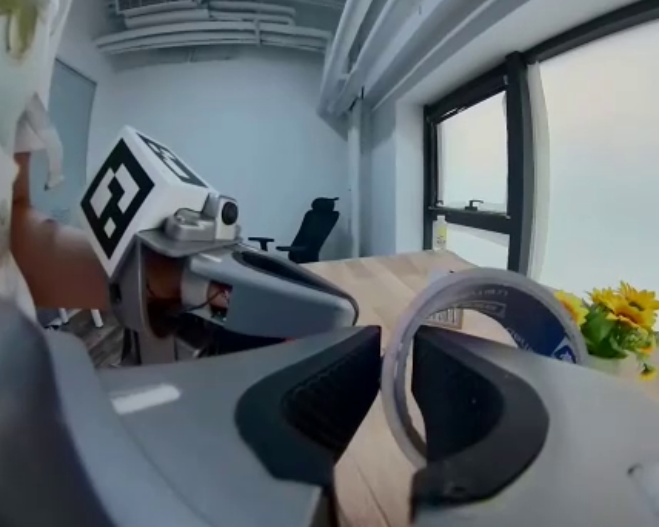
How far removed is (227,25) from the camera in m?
1.551

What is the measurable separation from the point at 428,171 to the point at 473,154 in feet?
1.519

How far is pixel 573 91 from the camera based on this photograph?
41.8cm

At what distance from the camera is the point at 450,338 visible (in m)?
0.094

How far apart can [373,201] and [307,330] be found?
2215 millimetres

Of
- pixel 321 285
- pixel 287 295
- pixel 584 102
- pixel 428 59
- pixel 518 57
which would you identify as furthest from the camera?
pixel 428 59

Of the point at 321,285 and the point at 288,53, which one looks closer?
the point at 321,285

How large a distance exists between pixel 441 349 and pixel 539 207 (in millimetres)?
1148

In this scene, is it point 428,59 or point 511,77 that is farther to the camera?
point 428,59

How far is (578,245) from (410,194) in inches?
49.05

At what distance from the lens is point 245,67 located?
207.9 cm

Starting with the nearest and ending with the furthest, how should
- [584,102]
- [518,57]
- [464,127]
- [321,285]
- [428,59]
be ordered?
[321,285] → [584,102] → [518,57] → [428,59] → [464,127]

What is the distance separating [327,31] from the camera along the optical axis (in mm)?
1696

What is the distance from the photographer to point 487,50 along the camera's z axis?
2.016 feet

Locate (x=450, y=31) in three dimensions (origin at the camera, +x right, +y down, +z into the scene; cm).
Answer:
(54.2, -117.1, 69.8)

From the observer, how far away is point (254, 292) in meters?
0.133

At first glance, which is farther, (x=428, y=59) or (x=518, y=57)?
(x=428, y=59)

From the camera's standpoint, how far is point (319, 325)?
0.473 ft

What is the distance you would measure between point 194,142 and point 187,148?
0.360 ft

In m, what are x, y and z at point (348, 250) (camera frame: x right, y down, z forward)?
(0.216, -0.146, 2.697)

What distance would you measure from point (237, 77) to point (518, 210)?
296.1 centimetres

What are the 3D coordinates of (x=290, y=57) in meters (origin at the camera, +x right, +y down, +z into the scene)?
(-0.602, -2.251, 2.067)

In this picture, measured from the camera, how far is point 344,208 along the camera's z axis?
257.1cm
